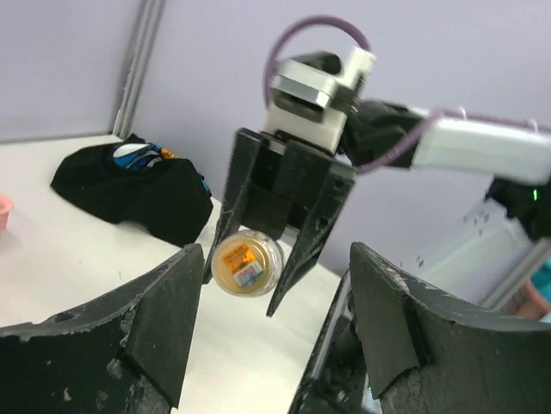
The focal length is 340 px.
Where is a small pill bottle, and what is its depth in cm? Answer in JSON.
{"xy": [250, 259], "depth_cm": 21.3}
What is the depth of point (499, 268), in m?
0.69
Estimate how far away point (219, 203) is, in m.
0.82
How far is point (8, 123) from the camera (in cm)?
67.7
